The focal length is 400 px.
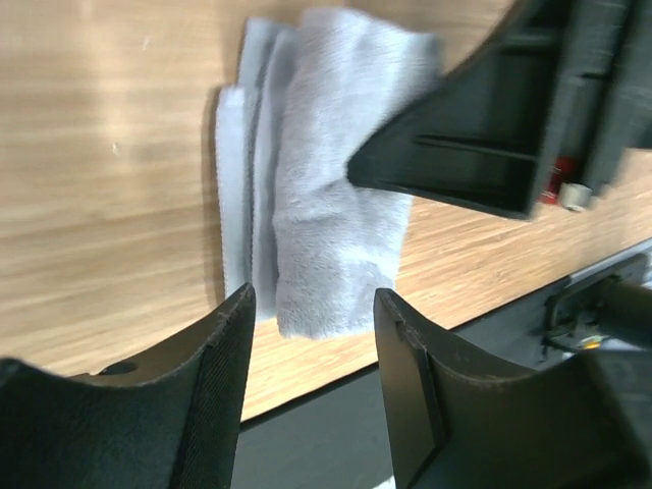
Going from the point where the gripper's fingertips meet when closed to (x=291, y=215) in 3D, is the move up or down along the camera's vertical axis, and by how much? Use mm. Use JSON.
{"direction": "up", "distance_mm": 32}

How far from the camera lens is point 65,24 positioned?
0.139 meters

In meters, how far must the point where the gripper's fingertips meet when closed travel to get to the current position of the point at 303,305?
0.032

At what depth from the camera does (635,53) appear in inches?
4.75

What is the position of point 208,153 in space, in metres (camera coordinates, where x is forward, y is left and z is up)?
(0.177, 0.052, 0.041)

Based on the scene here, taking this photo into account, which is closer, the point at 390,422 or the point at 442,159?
the point at 390,422

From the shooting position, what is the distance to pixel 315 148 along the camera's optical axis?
0.540 feet

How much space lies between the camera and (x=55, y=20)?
13.7 cm

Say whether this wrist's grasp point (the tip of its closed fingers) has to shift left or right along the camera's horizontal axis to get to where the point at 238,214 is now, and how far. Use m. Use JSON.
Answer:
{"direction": "left", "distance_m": 0.038}

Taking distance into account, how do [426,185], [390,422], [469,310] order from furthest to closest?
[469,310], [426,185], [390,422]

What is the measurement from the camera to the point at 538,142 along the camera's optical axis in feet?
0.471

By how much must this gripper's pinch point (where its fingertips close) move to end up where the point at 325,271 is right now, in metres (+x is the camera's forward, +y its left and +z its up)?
(0.026, -0.003, 0.007)

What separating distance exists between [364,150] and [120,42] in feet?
0.335

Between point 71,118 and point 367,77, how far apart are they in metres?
0.112

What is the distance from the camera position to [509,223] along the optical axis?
0.316 meters

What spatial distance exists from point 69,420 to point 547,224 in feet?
1.246

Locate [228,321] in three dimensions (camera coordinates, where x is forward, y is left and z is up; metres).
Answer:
(0.105, 0.026, -0.020)

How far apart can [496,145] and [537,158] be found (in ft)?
0.054

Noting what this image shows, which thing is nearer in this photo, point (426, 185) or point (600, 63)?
point (600, 63)

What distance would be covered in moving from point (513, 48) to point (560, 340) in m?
0.354

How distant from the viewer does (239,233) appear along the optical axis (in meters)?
0.194

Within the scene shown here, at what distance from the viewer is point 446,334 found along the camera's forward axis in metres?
0.097

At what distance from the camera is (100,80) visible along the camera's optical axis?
5.83 inches

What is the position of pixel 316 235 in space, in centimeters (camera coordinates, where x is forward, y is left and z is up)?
(17.5, 0.5, 0.5)

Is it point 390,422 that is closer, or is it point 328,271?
point 390,422

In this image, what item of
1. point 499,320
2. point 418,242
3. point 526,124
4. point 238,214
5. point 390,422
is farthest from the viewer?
point 499,320

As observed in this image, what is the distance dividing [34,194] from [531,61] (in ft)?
0.609
